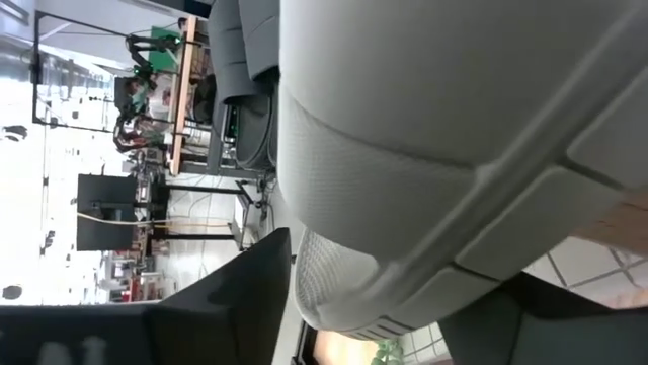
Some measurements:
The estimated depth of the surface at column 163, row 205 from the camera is 115.6 in.
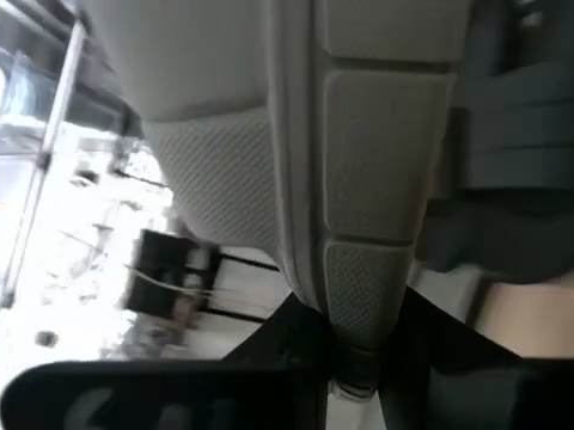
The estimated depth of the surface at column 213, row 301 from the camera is 135.0 in.
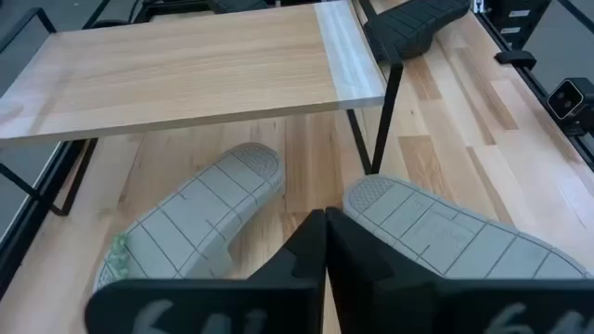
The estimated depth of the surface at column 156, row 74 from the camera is 12.7 in.
